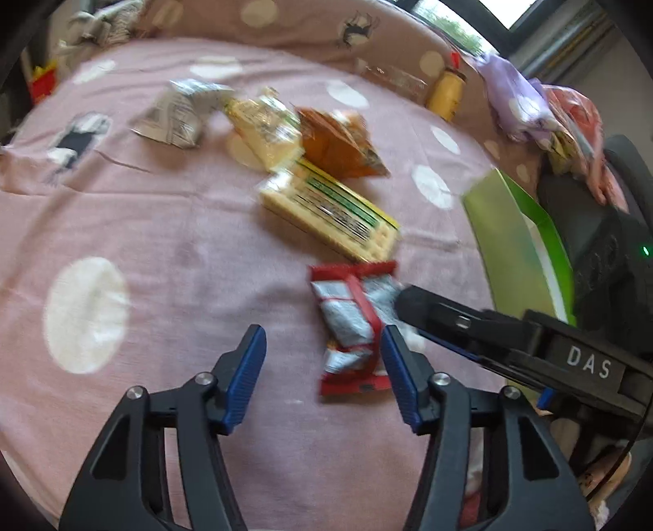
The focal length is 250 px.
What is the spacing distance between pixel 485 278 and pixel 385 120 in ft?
0.84

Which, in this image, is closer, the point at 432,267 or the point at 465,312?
the point at 465,312

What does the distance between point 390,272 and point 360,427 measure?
105 mm

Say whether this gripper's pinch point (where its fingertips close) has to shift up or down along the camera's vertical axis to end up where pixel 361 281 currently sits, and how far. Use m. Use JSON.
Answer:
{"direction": "up", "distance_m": 0.026}

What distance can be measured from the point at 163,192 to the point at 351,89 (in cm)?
32.8

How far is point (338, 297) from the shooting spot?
0.15m

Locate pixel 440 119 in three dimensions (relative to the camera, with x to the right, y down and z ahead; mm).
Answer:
(247, -321, 437)

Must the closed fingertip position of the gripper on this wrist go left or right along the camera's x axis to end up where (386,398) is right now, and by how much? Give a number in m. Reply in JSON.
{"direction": "right", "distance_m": 0.038}

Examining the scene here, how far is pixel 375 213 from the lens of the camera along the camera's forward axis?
190 mm

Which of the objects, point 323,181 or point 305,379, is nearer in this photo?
point 305,379

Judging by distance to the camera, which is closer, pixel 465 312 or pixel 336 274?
pixel 465 312

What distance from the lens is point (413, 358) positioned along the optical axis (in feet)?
0.29

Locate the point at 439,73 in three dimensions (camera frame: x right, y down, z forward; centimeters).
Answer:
(26.5, -45.8, 41.6)

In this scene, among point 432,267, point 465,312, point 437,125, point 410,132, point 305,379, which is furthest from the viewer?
point 437,125

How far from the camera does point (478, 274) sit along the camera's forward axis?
241mm

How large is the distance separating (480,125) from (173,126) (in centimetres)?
70.5

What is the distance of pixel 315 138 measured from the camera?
6.93 inches

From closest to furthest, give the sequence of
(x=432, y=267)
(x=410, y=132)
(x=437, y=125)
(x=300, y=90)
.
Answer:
1. (x=432, y=267)
2. (x=300, y=90)
3. (x=410, y=132)
4. (x=437, y=125)

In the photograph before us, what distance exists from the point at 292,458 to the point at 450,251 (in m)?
0.23

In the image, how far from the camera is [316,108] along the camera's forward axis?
25.7 cm

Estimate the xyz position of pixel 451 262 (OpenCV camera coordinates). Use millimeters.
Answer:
(123, -5, 228)

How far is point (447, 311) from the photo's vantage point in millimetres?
103

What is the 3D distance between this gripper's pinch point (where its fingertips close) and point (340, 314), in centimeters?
1.4

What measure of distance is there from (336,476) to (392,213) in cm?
21.4

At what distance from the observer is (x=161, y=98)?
0.438 ft

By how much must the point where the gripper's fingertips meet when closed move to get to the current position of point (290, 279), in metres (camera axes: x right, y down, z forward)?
(-0.023, -0.027, 0.026)

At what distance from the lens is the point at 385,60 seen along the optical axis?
0.39 m
